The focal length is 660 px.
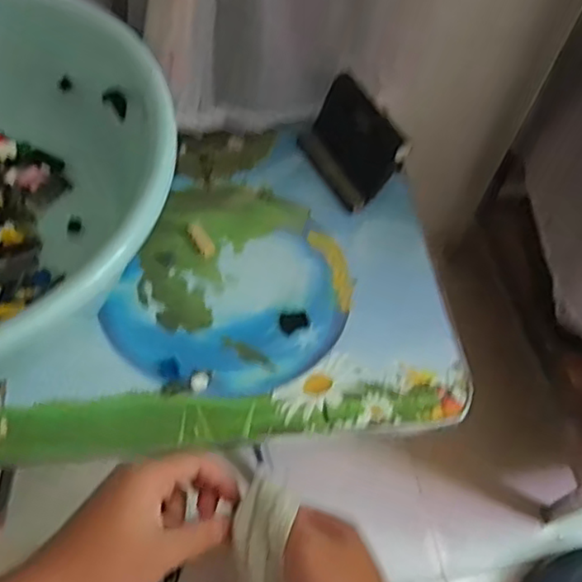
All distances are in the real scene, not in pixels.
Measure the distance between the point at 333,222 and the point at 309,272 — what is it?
0.199 feet

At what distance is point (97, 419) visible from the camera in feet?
1.53

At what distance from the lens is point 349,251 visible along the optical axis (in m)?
0.58

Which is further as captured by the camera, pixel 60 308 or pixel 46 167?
pixel 46 167

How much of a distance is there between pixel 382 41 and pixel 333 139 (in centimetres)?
11.2

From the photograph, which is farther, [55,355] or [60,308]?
[55,355]

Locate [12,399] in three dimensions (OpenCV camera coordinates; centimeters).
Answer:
(-20.5, 8.0, 47.3)

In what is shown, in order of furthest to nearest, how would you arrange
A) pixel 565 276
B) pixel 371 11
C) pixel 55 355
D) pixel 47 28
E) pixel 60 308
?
pixel 565 276, pixel 371 11, pixel 47 28, pixel 55 355, pixel 60 308

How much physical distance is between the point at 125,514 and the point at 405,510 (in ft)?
2.18

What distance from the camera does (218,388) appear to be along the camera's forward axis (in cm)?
48.8

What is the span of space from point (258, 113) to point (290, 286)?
6.44 inches

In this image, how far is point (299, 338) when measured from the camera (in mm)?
524

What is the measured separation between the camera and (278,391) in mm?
495

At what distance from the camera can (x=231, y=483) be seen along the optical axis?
43.0cm

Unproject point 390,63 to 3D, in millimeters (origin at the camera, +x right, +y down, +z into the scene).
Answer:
(99, -227, 681)

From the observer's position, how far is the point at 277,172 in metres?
0.62

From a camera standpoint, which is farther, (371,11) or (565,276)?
(565,276)

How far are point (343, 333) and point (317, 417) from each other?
0.08 meters

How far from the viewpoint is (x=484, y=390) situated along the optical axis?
1.06m

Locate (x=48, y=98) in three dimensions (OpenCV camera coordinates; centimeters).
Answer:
(-21.5, -16.9, 58.3)

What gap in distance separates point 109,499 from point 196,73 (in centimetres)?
34.9

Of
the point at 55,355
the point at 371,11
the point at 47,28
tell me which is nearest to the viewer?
the point at 55,355

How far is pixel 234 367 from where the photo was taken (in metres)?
0.50
